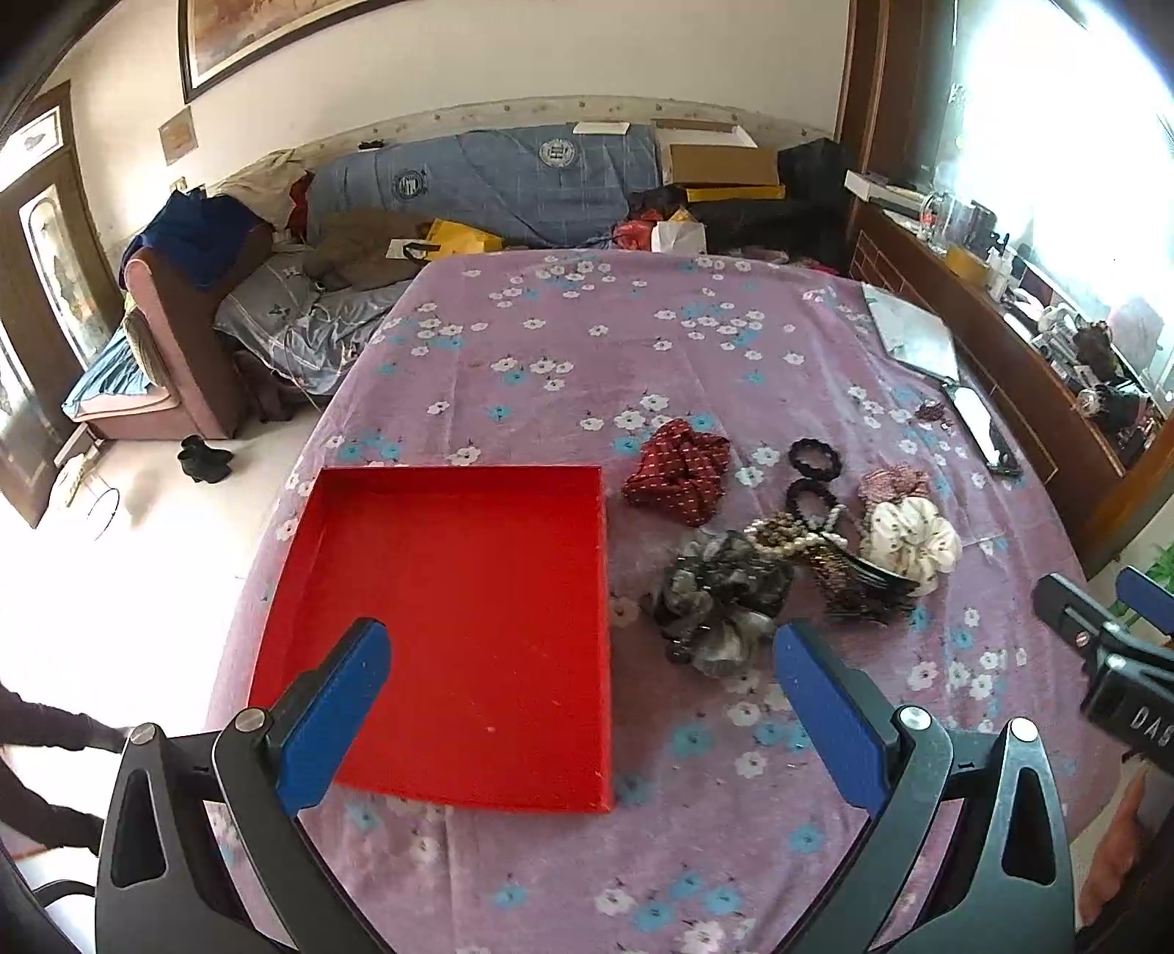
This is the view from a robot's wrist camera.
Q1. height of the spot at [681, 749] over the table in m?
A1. 0.000

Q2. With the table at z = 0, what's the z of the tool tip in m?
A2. 0.163

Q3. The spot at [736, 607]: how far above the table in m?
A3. 0.035

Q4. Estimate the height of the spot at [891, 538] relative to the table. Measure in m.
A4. 0.032

